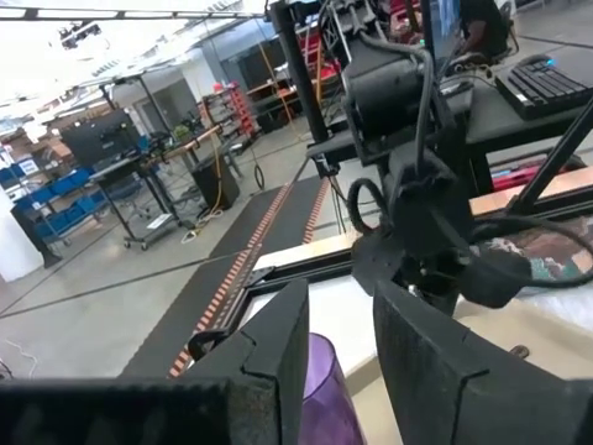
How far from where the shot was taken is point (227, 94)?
5.421 metres

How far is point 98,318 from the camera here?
3232mm

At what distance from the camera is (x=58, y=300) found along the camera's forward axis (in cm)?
394.7

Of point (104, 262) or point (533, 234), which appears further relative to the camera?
point (104, 262)

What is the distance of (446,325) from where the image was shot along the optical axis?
75 millimetres

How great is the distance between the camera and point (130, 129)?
429.7 cm

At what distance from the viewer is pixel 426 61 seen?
31.5 cm

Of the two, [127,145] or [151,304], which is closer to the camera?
[151,304]

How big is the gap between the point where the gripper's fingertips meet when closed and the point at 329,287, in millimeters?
655

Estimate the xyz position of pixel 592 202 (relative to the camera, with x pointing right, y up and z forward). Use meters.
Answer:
(0.488, 0.034, 0.643)

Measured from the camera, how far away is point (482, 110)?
3.732ft

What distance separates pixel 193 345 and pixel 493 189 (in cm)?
84.8

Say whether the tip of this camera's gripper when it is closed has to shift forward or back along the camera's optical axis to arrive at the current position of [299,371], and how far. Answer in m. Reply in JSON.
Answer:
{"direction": "back", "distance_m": 0.027}

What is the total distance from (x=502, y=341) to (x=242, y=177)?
493.8 cm

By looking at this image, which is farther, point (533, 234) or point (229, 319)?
point (229, 319)

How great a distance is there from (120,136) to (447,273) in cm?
449.2

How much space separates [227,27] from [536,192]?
213.33 inches

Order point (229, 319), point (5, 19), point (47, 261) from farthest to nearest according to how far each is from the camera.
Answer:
point (47, 261) → point (5, 19) → point (229, 319)

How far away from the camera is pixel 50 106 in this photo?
493.2 centimetres

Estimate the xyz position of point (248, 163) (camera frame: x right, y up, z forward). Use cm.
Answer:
(-66.3, 82.0, 563.8)

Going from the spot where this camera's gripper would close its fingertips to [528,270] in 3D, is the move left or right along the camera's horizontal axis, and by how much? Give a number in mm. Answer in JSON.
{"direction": "right", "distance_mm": 182}

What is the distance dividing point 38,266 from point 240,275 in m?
3.727

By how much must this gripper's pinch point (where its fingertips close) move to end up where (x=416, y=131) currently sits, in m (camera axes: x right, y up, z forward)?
(0.085, 0.094, 0.213)

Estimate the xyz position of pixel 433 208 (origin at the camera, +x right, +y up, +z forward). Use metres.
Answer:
(0.099, 0.010, 0.289)

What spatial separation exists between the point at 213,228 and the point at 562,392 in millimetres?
4197

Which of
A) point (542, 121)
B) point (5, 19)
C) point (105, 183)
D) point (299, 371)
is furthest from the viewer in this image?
point (105, 183)

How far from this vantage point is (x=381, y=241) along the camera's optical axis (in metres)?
0.380
